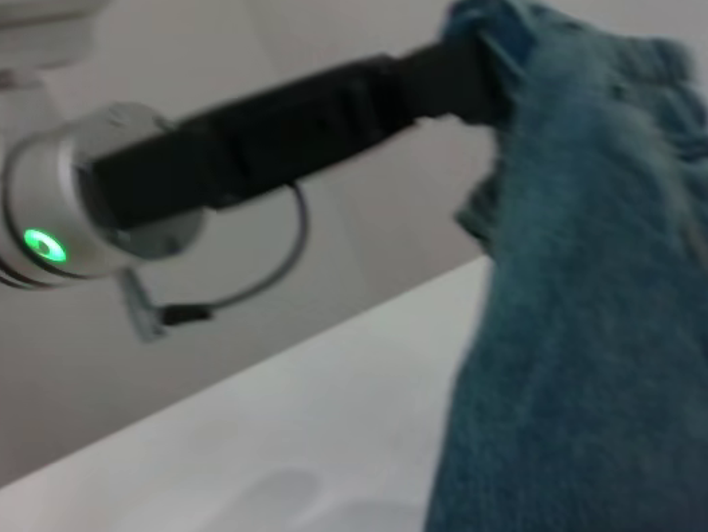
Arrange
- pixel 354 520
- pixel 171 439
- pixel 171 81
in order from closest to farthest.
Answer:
pixel 354 520 → pixel 171 439 → pixel 171 81

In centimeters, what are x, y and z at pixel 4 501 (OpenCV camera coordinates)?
(-27.3, 18.5, 65.0)

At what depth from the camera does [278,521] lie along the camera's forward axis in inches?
18.83

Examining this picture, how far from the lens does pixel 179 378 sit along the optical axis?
1.112 meters

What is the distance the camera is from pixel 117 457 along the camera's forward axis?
644 mm

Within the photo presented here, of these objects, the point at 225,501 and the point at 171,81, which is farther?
the point at 171,81

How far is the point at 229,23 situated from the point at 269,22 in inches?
1.95

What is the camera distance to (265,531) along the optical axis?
47.5 centimetres

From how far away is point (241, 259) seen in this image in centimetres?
111.7

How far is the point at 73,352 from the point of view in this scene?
41.85 inches

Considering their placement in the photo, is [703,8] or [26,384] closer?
[703,8]

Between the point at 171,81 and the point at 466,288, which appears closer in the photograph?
the point at 466,288

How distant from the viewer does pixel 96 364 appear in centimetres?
107.4

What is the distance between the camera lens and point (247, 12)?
991 mm

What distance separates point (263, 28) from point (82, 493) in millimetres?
618

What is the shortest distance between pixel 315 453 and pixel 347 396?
6.4cm

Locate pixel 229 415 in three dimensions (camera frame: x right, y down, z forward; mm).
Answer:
(-97, 116, 635)

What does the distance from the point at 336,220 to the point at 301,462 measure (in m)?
0.661

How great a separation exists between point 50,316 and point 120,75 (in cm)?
32.3

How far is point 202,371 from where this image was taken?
1.122m

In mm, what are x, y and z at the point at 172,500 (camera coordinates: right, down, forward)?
(-121, 157, 549)

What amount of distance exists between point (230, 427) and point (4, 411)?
21.42 inches

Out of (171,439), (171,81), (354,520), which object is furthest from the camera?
(171,81)
